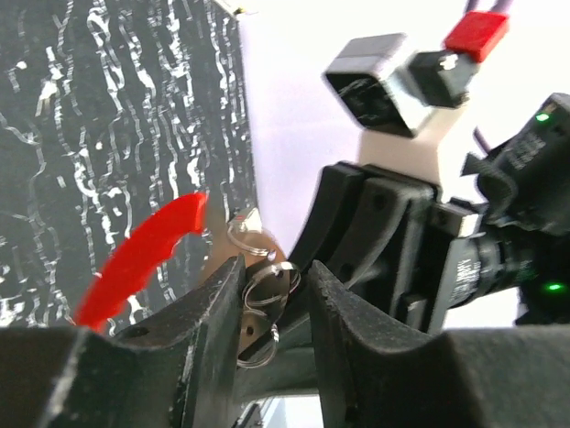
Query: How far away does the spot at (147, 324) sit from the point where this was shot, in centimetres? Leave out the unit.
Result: 7.6
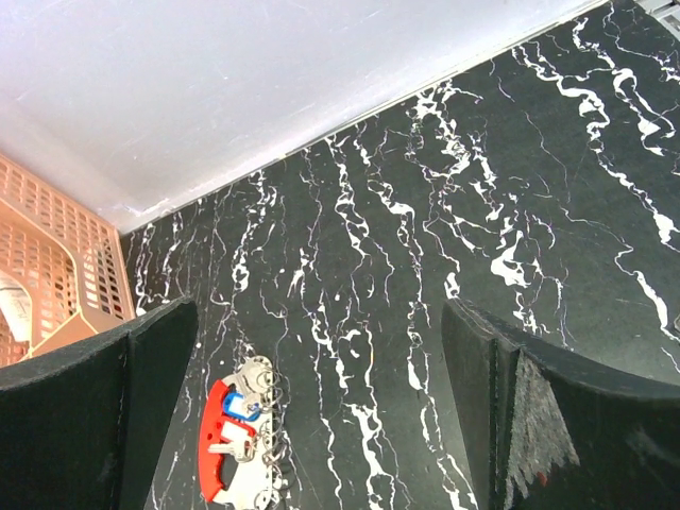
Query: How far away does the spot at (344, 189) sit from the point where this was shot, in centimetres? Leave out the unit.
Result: 52.6
